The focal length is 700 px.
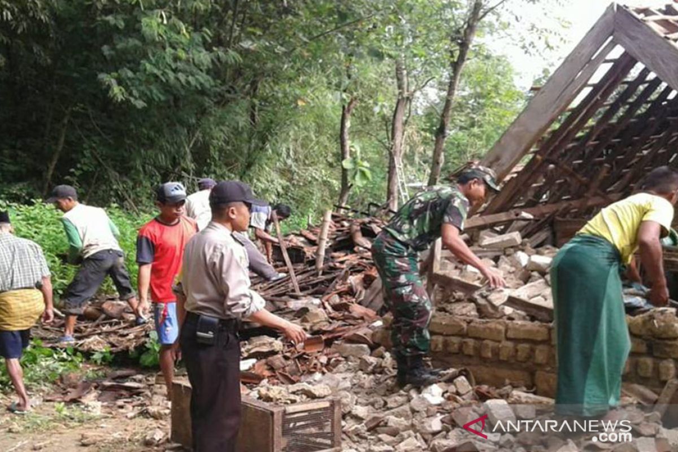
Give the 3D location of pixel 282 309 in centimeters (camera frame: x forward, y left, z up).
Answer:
(835, 67, -101)

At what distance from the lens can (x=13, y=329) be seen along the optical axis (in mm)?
5898

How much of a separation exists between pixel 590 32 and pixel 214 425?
17.8ft

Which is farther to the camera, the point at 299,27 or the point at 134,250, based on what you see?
the point at 299,27

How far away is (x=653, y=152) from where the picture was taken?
8.57 meters

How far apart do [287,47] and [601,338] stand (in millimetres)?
10863

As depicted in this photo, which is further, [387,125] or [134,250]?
[387,125]

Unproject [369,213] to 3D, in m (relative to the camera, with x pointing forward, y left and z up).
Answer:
(13.62, -0.60, 0.24)

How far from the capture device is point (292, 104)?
51.0ft

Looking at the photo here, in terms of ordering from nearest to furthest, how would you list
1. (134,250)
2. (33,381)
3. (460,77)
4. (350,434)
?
(350,434), (33,381), (134,250), (460,77)

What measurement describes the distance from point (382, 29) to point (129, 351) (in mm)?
8709

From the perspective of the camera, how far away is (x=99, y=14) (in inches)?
471

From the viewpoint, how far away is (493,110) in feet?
70.6

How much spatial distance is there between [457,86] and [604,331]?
14.2 metres

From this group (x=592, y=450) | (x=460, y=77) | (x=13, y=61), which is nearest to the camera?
(x=592, y=450)

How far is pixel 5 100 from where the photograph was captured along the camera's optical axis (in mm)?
13484

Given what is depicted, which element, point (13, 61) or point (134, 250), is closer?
point (134, 250)

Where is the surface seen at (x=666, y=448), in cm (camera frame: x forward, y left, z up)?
(390, -183, -125)

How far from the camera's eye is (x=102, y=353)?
7703mm

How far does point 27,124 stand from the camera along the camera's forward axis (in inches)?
539

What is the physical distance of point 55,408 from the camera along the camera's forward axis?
6.18 meters

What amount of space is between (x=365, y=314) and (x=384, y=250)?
236 centimetres

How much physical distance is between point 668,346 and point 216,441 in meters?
3.08
